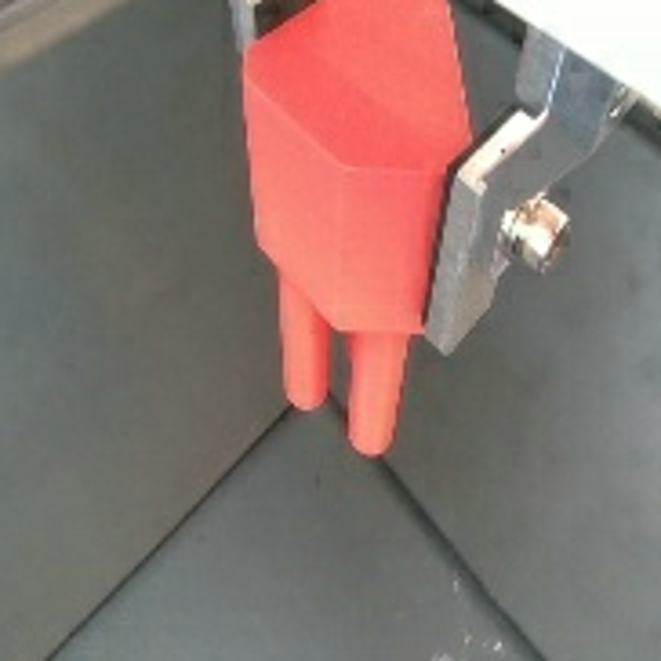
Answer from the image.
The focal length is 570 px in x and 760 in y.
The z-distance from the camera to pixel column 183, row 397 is 34 cm.
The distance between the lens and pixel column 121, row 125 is 31 cm.
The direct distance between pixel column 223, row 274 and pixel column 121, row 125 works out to 8 cm.
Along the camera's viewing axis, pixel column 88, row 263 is 30 cm out.
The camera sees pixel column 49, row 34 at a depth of 70 cm.
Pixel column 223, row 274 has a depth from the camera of 35 cm.
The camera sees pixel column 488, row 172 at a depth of 10 cm.
